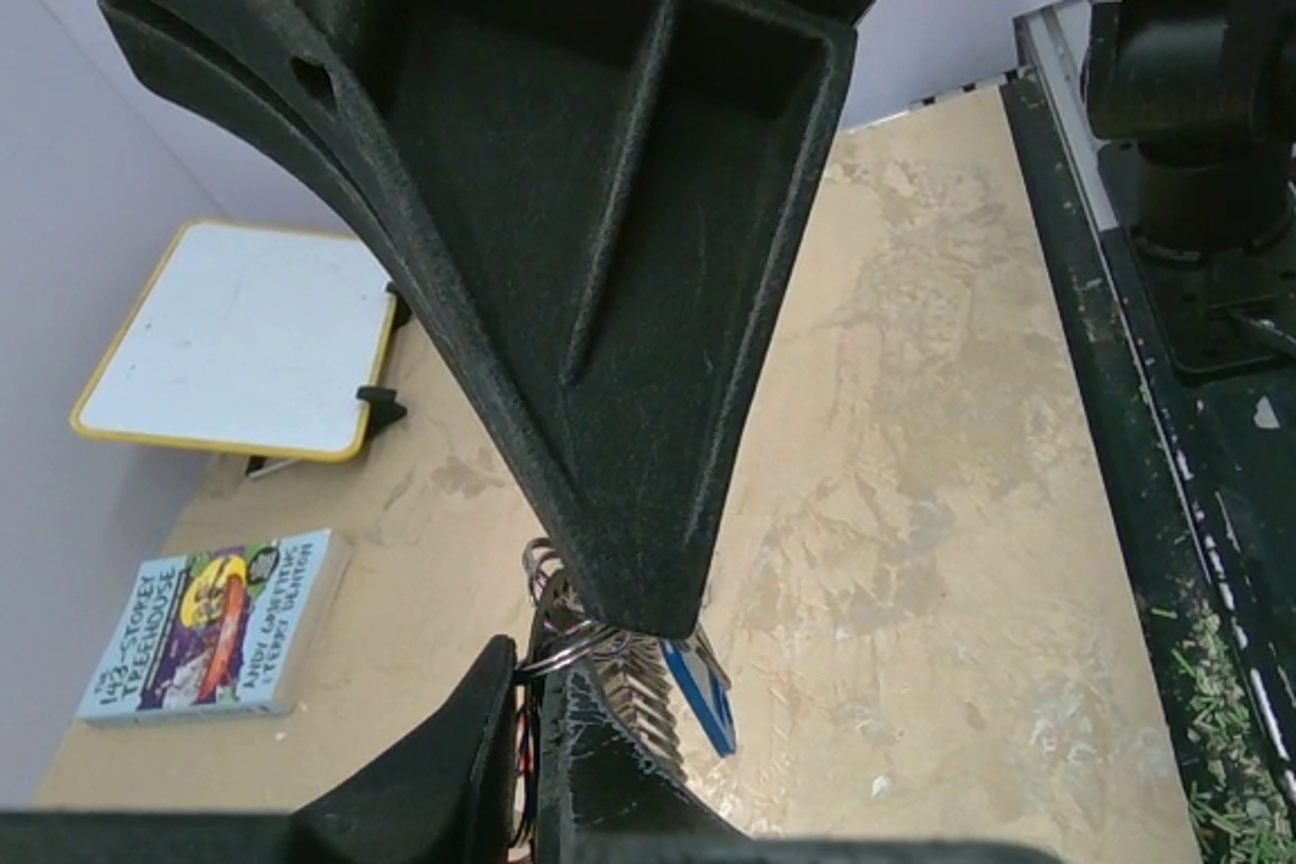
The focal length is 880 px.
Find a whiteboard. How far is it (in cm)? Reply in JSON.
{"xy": [248, 347], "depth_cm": 71.6}
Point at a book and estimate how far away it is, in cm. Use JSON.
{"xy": [212, 631], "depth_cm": 61.2}
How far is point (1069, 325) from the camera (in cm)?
47.5
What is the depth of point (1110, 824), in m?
0.323
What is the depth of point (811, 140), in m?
0.110
